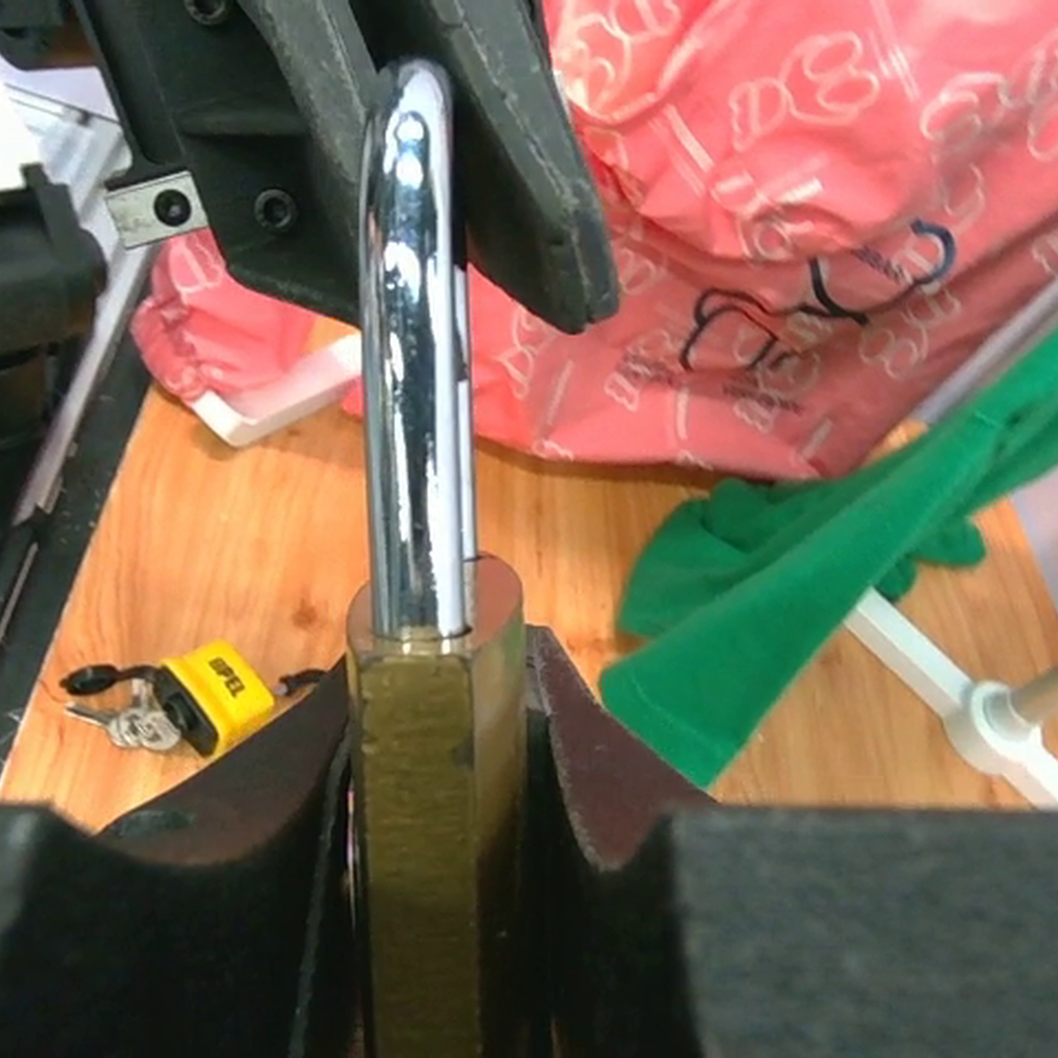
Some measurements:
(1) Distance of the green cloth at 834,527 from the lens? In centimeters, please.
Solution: 32.0 centimeters
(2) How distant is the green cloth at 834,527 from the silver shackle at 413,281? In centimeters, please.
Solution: 26.4 centimeters
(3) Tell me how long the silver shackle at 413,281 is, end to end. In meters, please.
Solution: 0.054 meters
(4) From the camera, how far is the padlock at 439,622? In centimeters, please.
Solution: 8.4 centimeters
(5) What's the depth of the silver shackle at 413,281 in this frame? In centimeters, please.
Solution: 8.6 centimeters
